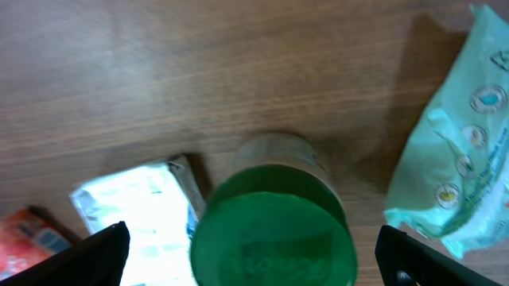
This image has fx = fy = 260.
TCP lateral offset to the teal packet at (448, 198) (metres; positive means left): -0.099
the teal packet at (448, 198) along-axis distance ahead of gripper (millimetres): 34
